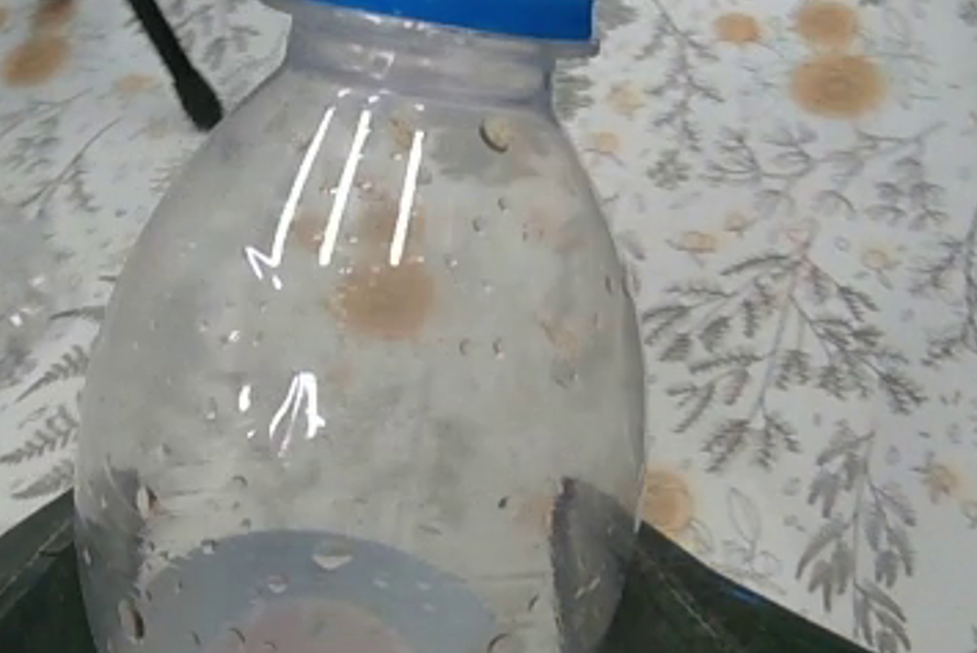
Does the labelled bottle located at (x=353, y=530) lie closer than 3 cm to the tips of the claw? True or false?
False.

